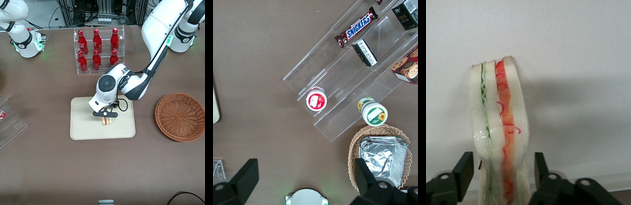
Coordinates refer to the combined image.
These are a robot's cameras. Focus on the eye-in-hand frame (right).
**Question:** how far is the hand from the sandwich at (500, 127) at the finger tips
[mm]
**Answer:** 37 mm.

